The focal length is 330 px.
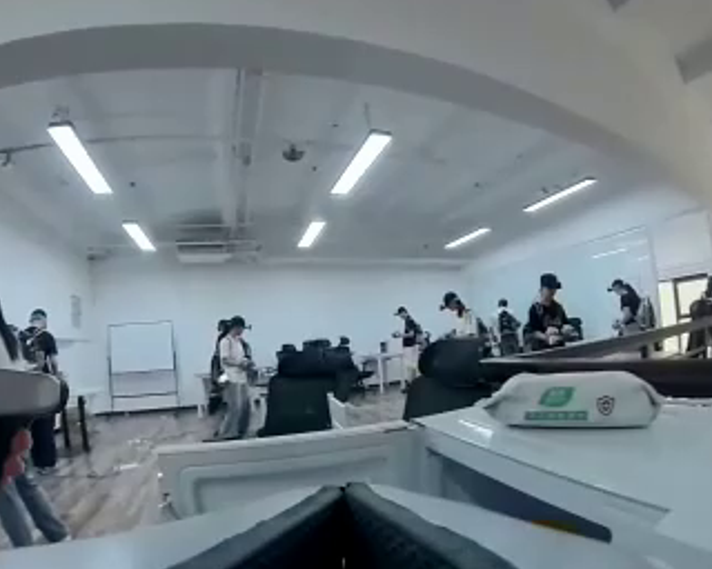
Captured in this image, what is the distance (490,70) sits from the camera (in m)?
1.30

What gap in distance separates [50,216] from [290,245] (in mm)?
3771

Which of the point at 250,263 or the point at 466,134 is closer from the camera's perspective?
the point at 466,134

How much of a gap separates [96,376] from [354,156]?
17.724 ft

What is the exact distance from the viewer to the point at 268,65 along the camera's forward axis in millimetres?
1147

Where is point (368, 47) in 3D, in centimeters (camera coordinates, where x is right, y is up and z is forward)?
(4.7, 87.3, 111.8)

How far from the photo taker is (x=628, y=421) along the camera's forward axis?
275 millimetres

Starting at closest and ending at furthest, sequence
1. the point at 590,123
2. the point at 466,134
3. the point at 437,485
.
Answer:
the point at 437,485, the point at 590,123, the point at 466,134

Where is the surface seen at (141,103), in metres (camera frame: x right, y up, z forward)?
(-1.996, 1.750, 2.684)

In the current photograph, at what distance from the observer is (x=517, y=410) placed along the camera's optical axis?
0.34 metres

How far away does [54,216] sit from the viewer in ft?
12.66

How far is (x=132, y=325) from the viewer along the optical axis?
502.8 cm

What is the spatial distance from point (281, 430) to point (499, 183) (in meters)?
5.41

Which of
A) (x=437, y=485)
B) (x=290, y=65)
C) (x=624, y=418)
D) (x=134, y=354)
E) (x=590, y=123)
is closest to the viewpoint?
(x=624, y=418)

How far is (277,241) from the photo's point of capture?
5760 mm

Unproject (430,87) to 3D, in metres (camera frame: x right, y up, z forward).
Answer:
(0.322, 0.860, 1.358)

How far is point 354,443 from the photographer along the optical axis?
16.42 inches

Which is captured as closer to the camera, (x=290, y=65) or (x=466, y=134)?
(x=290, y=65)

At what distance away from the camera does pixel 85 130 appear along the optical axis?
275.5 cm

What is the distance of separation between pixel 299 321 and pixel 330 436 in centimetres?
533.9

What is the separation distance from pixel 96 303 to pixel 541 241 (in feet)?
25.23

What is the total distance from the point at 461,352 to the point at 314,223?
427.7 centimetres
